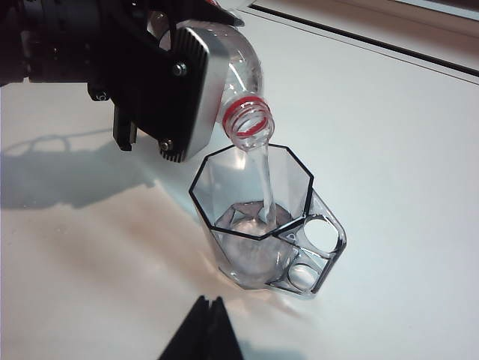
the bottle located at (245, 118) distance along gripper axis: 13.9 centimeters
